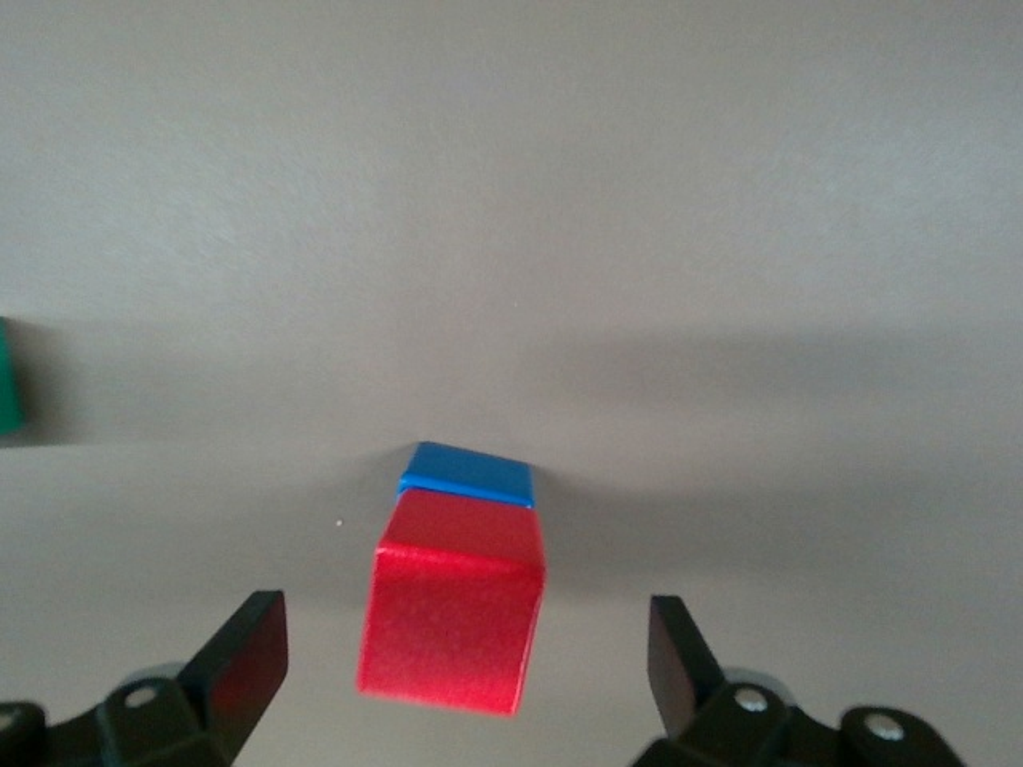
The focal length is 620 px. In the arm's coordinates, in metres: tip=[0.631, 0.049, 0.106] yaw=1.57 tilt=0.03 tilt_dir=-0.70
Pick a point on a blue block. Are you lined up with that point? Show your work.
Blue block: at (438, 467)
Going straight down, the gripper lands at: (475, 611)
Offset right in the picture: about -0.020 m
Offset up in the picture: about 0.017 m
Picture right, in the arm's axes = (cos(yaw), sin(yaw)) = (cos(1.57), sin(1.57)) = (0.001, 1.000)
Picture up, in the arm's axes = (-sin(yaw), cos(yaw)) = (-1.000, 0.001)
Move = offset right * picture right + offset up * picture up = -0.020 * (0.001, 1.000) + 0.017 * (-1.000, 0.001) = (-0.017, -0.020) m
Target = tip + move = (0.631, 0.049) + (-0.017, -0.020) = (0.614, 0.029) m
Length of the move = sqrt((-0.017)^2 + (-0.020)^2) = 0.026 m
Lined up (within 0.02 m)? 0.026 >= 0.02, so no
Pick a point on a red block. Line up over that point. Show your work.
Red block: at (456, 590)
Going straight down, the gripper lands at: (475, 611)
Offset right in the picture: about -0.005 m
Offset up in the picture: about 0.006 m
Picture right, in the arm's axes = (cos(yaw), sin(yaw)) = (cos(1.57), sin(1.57)) = (0.001, 1.000)
Picture up, in the arm's axes = (-sin(yaw), cos(yaw)) = (-1.000, 0.001)
Move = offset right * picture right + offset up * picture up = -0.005 * (0.001, 1.000) + 0.006 * (-1.000, 0.001) = (-0.006, -0.005) m
Target = tip + move = (0.631, 0.049) + (-0.006, -0.005) = (0.625, 0.044) m
Length of the move = sqrt((-0.006)^2 + (-0.005)^2) = 0.008 m
Lined up before moving (within 0.02 m)? 0.008 < 0.02, so yes
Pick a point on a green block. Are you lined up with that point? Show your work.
Green block: at (11, 419)
Going straight down, the gripper lands at: (475, 611)
Offset right in the picture: about -0.205 m
Offset up in the picture: about 0.034 m
Picture right, in the arm's axes = (cos(yaw), sin(yaw)) = (cos(1.57), sin(1.57)) = (0.001, 1.000)
Picture up, in the arm's axes = (-sin(yaw), cos(yaw)) = (-1.000, 0.001)
Move = offset right * picture right + offset up * picture up = -0.205 * (0.001, 1.000) + 0.034 * (-1.000, 0.001) = (-0.034, -0.205) m
Target = tip + move = (0.631, 0.049) + (-0.034, -0.205) = (0.597, -0.156) m
Length of the move = sqrt((-0.034)^2 + (-0.205)^2) = 0.208 m
Lined up (within 0.02 m)? 0.208 >= 0.02, so no
